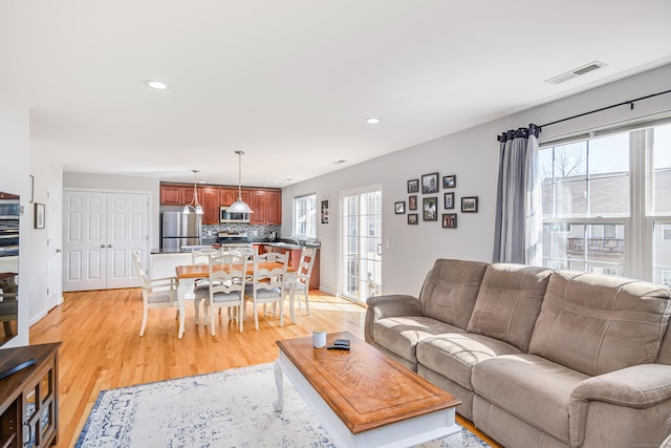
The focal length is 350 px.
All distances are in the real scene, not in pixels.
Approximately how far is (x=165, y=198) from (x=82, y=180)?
5.10ft

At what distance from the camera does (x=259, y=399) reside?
274cm

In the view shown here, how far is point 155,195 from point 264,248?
2.69 metres

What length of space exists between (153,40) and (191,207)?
19.8 ft

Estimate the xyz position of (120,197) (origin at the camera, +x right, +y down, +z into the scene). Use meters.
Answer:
(-4.45, -0.54, 7.33)

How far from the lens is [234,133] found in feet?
13.3

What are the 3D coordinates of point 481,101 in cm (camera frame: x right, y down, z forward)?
(125, -105, 303)

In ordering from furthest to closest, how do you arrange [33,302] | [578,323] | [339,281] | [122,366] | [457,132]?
[339,281]
[33,302]
[457,132]
[122,366]
[578,323]

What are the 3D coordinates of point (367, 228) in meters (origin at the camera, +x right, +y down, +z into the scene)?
(0.53, 0.07, 5.93)

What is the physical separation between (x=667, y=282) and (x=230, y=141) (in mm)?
4307

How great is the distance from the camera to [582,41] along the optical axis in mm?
2039

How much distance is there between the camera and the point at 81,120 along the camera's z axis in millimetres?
3529

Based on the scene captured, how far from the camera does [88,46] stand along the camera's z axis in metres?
2.08

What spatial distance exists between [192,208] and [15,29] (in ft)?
19.7

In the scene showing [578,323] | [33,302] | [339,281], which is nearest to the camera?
[578,323]

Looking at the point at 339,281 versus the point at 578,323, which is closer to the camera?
the point at 578,323

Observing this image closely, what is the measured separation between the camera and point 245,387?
2918 mm

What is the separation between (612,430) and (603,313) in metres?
0.82

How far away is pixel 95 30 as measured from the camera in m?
1.92

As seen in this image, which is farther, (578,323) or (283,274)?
(283,274)

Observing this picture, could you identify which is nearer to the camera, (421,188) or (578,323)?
(578,323)

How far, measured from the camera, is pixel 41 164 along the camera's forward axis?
16.8ft

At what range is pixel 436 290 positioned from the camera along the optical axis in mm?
3443
